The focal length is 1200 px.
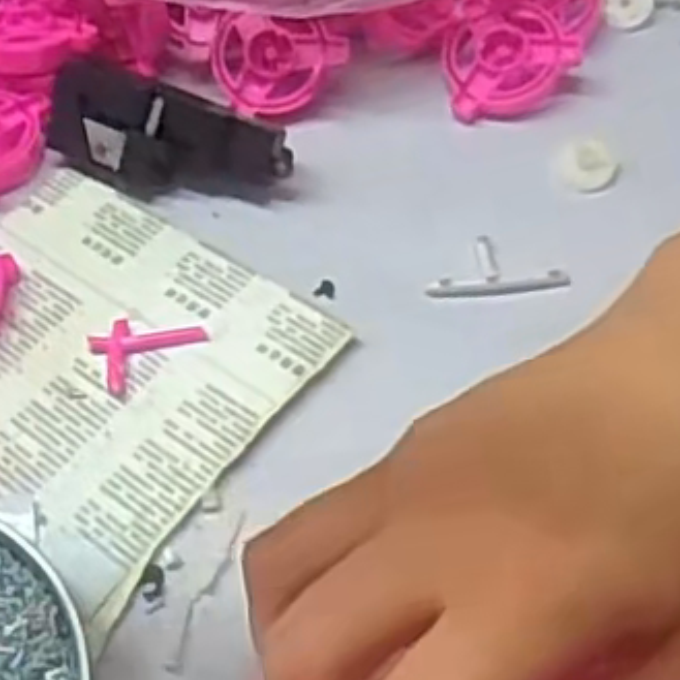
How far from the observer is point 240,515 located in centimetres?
38.8

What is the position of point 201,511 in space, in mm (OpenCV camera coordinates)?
(-45, 56, 387)

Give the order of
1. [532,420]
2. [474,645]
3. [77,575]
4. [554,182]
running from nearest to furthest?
1. [474,645]
2. [532,420]
3. [77,575]
4. [554,182]

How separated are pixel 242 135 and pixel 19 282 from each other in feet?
0.336

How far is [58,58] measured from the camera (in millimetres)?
483

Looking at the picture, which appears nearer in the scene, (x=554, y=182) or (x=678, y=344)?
(x=678, y=344)

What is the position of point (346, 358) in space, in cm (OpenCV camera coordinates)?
(0.2, 0.7, 42.2)

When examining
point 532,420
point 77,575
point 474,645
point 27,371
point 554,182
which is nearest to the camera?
point 474,645

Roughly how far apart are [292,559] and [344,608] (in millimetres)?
24

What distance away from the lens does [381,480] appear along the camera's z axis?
27.1 cm

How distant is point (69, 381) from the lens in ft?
1.379

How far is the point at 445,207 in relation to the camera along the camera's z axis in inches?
18.23

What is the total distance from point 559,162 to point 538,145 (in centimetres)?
1.3

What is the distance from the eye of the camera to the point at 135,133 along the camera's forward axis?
46.4 cm

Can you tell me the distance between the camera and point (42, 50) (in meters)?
0.480

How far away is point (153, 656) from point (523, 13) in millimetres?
296

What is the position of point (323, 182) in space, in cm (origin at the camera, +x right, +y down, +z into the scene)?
(-0.7, -6.2, 47.6)

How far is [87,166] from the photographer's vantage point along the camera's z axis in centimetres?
47.2

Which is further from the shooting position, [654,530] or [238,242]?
[238,242]

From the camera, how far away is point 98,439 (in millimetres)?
404

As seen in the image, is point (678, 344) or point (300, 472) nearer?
point (678, 344)

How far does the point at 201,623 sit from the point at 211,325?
111 millimetres

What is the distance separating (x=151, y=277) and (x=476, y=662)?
252mm
